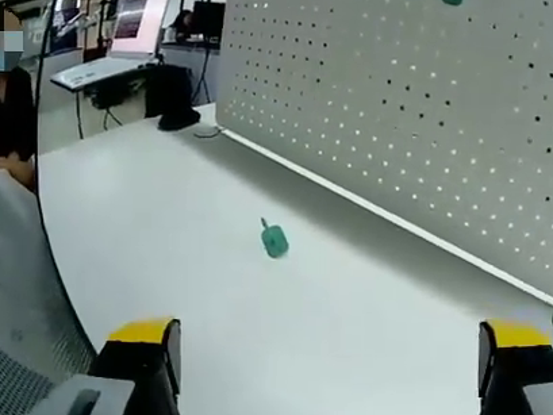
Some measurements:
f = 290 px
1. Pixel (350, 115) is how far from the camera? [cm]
35.6 centimetres
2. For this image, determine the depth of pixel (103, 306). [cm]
22.6 centimetres
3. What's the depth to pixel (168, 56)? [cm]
257.7 centimetres
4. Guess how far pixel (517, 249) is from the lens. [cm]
25.5 centimetres
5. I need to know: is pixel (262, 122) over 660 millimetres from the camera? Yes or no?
no
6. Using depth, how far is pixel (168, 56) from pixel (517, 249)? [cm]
320.0 centimetres
